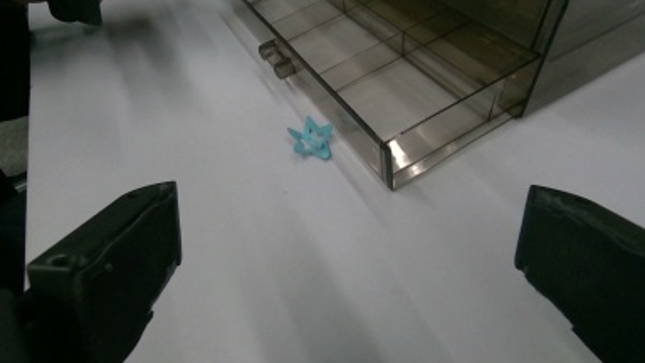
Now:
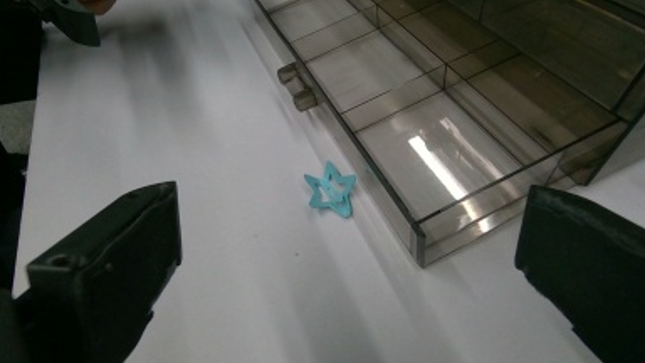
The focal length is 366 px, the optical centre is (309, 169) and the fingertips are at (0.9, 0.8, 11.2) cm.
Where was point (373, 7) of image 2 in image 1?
out of view
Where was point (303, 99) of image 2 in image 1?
[283, 68]
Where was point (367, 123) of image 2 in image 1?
[339, 86]
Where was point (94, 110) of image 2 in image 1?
[90, 95]
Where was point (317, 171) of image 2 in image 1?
[298, 126]
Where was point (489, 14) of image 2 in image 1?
out of view
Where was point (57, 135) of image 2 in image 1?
[56, 119]
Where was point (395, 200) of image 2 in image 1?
[364, 128]
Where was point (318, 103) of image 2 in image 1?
[296, 70]
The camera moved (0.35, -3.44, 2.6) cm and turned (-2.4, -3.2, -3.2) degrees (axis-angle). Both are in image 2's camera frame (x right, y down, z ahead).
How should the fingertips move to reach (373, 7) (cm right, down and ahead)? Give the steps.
Match in image 1: out of view, so can't triangulate
Estimated depth: about 25.8 cm
Right of the camera = (x - centre x) * depth / focal length = (373 - 309) * 25.8 / 366 = 4.5 cm
Down from the camera = (y - centre y) * depth / focal length = (7 - 169) * 25.8 / 366 = -11.4 cm
From the fingertips = (right, down, depth) - fingertips = (4.5, -11.4, 25.8) - (0.9, 0.8, 11.2) = (3.6, -12.2, 14.6) cm
Between the fingers? no
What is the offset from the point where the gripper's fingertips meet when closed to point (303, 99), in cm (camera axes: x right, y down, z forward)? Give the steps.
Match in image 1: (283, 68)
Lens distortion: small
Without the rotation = (283, 68) rotated by (2.4, 3.2, 3.2) degrees = (309, 51)
Shift in y = 51 - 99 = -48 px
Pixels from centre = 51 - 169 = -118 px
Depth = (focal length * move down - pixels from centre * move ahead) / shift = (366 * (-3.44) - (-118) * 2.6) / (-48) = (-1259.04 - (-306.8)) / (-48) = -952.24 / (-48) = 19.8 cm
Right of the camera = (x - centre x) * depth / focal length = (303 - 309) * 19.8 / 366 = -0.3 cm
Down from the camera = (y - centre y) * depth / focal length = (99 - 169) * 19.8 / 366 = -3.8 cm
From the fingertips = (right, down, depth) - fingertips = (-0.3, -3.8, 19.8) - (0.9, 0.8, 11.2) = (-1.2, -4.6, 8.6) cm
Between the fingers? no
